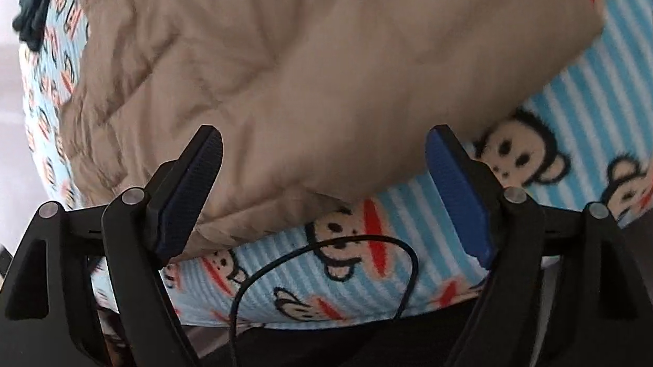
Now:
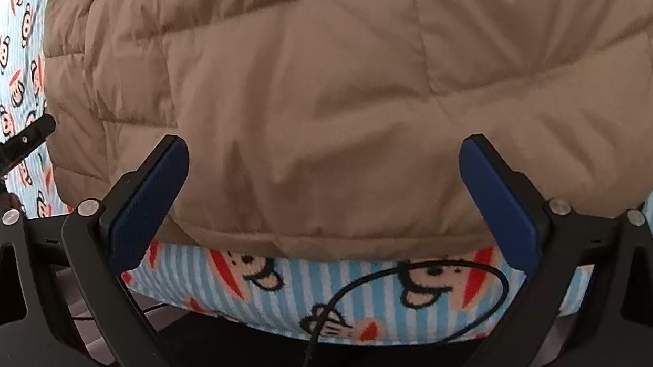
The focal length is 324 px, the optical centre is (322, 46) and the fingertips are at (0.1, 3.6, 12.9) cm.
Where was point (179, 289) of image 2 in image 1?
[201, 302]
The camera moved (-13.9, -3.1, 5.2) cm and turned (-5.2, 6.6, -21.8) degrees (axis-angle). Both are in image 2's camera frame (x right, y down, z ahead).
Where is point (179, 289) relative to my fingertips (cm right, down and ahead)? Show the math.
Same point in image 1: (201, 302)
Lens distortion: too large to triangulate
Depth ≈ 22.7 cm
Right of the camera ≈ -14.0 cm
Down from the camera ≈ 23.8 cm
From the fingertips = (right, down, depth) - fingertips = (-14.0, 23.8, 22.7) - (0.1, 3.6, 12.9) = (-14.1, 20.2, 9.8) cm
Between the fingers? no
